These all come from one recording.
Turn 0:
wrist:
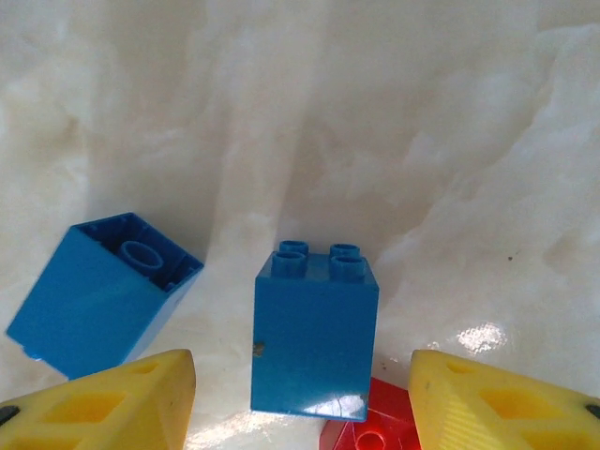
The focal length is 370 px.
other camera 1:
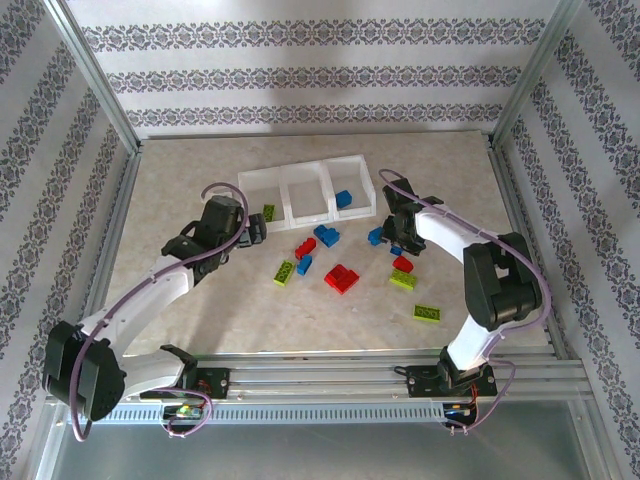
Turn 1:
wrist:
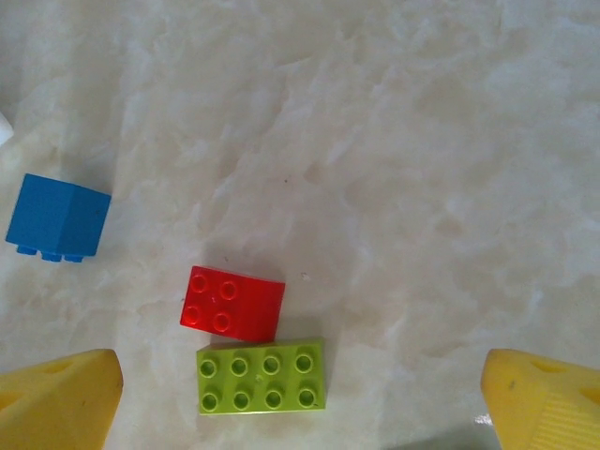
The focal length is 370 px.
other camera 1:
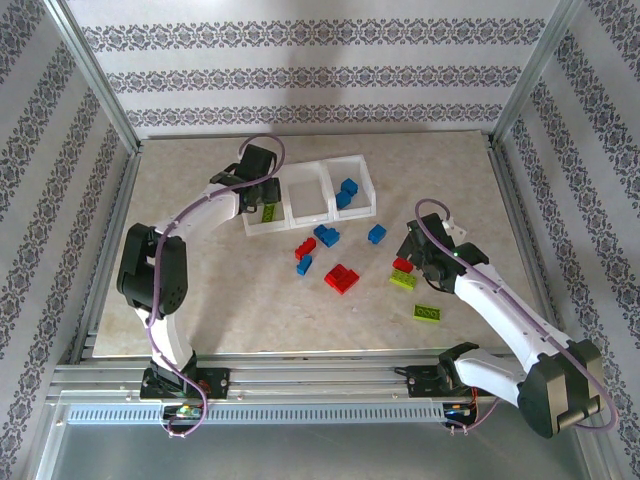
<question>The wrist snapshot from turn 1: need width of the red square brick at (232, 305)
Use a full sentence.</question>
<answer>Measured across, the red square brick at (232, 305) comes to 3.1 cm.</answer>
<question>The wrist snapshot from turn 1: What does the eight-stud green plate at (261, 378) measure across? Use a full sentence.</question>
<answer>The breadth of the eight-stud green plate at (261, 378) is about 3.2 cm.</answer>
